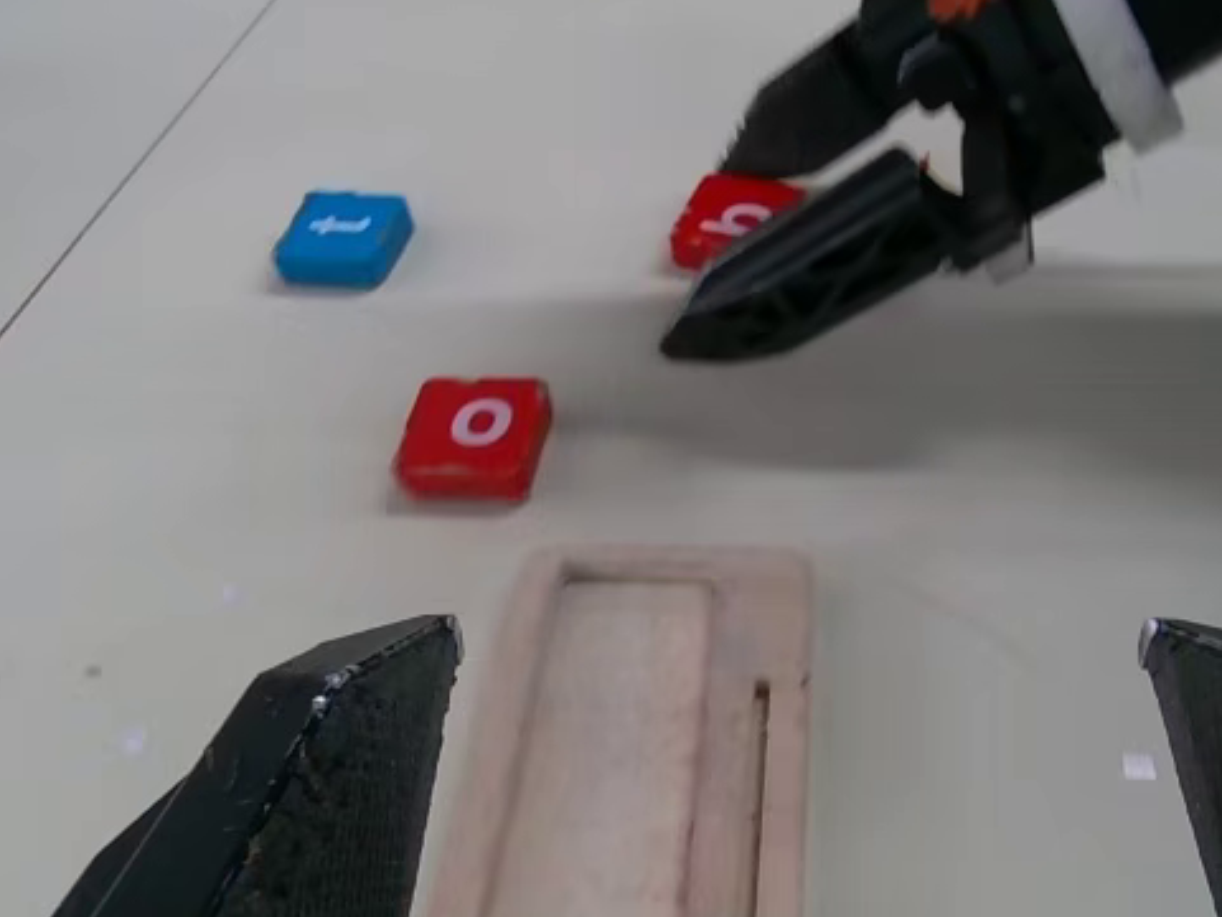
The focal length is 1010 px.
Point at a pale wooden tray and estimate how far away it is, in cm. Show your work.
Pixel: (613, 913)
Edges: (441, 863), (802, 876)
Apparent size = sqrt((802 - 441)^2 + (876 - 863)^2) = 361 px
Actual size: about 5.9 cm
Distance = focal length * actual size / apparent size = 1010 * 5.9 / 361 = 16.5 cm
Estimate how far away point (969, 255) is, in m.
0.209
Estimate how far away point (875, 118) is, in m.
0.249
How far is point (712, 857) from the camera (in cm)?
16.4
